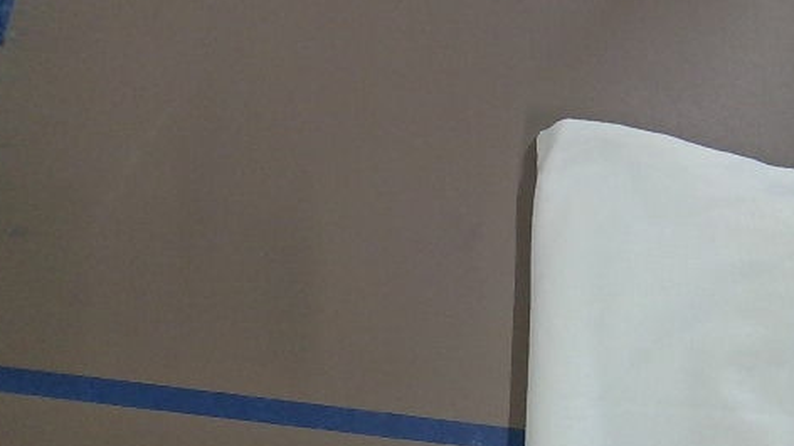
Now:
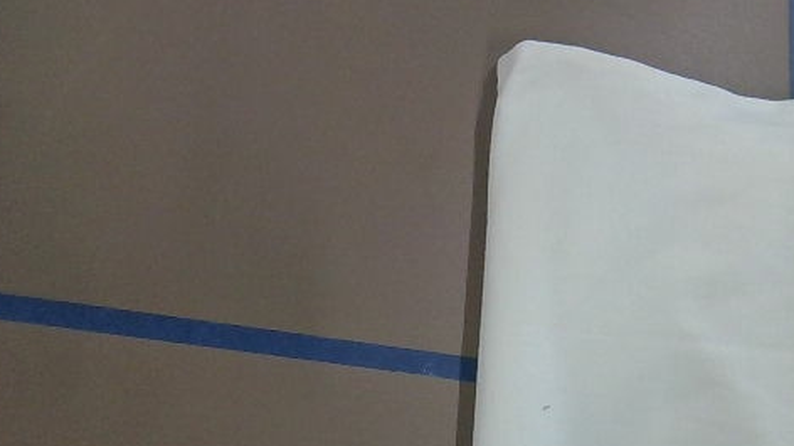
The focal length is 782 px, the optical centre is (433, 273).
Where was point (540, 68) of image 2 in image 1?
[579, 145]
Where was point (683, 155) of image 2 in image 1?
[720, 225]
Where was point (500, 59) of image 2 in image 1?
[539, 135]
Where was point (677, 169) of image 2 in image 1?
[713, 239]
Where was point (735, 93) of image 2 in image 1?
[769, 163]
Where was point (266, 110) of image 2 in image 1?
[316, 189]
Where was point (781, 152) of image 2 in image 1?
out of view
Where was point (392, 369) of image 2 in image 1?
[442, 443]
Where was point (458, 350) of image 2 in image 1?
[505, 422]
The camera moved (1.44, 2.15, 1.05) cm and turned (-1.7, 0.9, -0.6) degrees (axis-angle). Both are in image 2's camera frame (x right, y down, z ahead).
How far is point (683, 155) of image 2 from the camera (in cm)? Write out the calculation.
Match in image 1: (720, 225)
Lens distortion: small
Without the rotation = (720, 225) rotated by (1.7, -0.9, 0.6) degrees = (707, 205)
Parallax in y = 205 - 155 = 50 px
Pixels from centre = 205 - 273 = -68 px
Depth = (focal length * move down - pixels from centre * move ahead) / parallax = (782 * 2.15 - (-68) * 1.05) / 50 = (1681.3 - (-71.4)) / 50 = 1752.7 / 50 = 35.1 cm
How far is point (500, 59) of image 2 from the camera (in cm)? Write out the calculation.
Match in image 1: (539, 135)
Lens distortion: small
Without the rotation = (539, 135) rotated by (1.7, -0.9, 0.6) degrees = (529, 112)
Parallax in y = 112 - 59 = 53 px
Pixels from centre = 112 - 273 = -161 px
Depth = (focal length * move down - pixels from centre * move ahead) / parallax = (782 * 2.15 - (-161) * 1.05) / 53 = (1681.3 - (-169.05)) / 53 = 1850.35 / 53 = 34.9 cm
